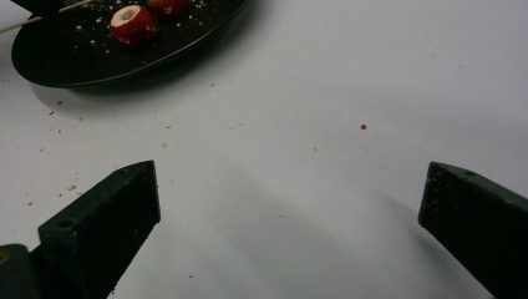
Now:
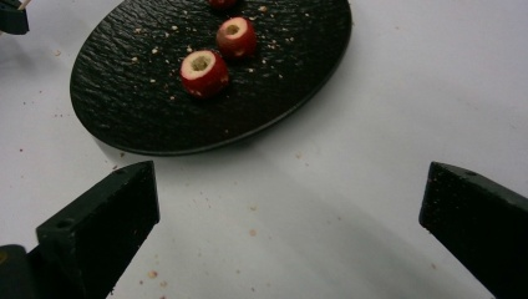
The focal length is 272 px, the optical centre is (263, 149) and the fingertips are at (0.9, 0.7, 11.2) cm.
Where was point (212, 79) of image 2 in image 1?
[137, 26]
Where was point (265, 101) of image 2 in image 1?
[185, 40]
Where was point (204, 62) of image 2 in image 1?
[132, 14]
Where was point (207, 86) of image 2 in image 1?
[133, 33]
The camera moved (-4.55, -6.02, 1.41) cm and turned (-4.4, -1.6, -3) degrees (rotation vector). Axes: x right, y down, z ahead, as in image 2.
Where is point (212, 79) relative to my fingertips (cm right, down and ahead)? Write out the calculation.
Match in image 1: (137, 26)
Lens distortion: small
Corrected for the turn = (137, 26) rotated by (4.4, 1.6, 3) degrees = (149, -5)
Shift in y = -5 - 79 = -84 px
Pixels from centre = -5 - 149 = -154 px
Depth = (focal length * move down - pixels from centre * move ahead) / shift = (272 * (-6.02) - (-154) * 1.41) / (-84) = (-1637.44 - (-217.14)) / (-84) = -1420.3 / (-84) = 16.9 cm
Right of the camera = (x - centre x) * depth / focal length = (212 - 263) * 16.9 / 272 = -3.2 cm
Down from the camera = (y - centre y) * depth / focal length = (79 - 149) * 16.9 / 272 = -4.3 cm
From the fingertips = (right, down, depth) - fingertips = (-3.2, -4.3, 16.9) - (0.9, 0.7, 11.2) = (-4.1, -5.0, 5.7) cm
Would the fingertips close on that exact spot? no
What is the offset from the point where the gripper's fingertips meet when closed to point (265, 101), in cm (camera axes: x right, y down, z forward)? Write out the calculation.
Match in image 1: (185, 40)
Lens distortion: small
Corrected for the turn = (185, 40) rotated by (4.4, 1.6, 3) degrees = (197, 12)
Shift in y = 12 - 101 = -89 px
Pixels from centre = 12 - 149 = -137 px
Depth = (focal length * move down - pixels from centre * move ahead) / shift = (272 * (-6.02) - (-137) * 1.41) / (-89) = (-1637.44 - (-193.17)) / (-89) = -1444.27 / (-89) = 16.2 cm
Right of the camera = (x - centre x) * depth / focal length = (265 - 263) * 16.2 / 272 = 0.1 cm
Down from the camera = (y - centre y) * depth / focal length = (101 - 149) * 16.2 / 272 = -2.9 cm
From the fingertips = (right, down, depth) - fingertips = (0.1, -2.9, 16.2) - (0.9, 0.7, 11.2) = (-0.8, -3.6, 5.0) cm
Would the fingertips close on that exact spot? no
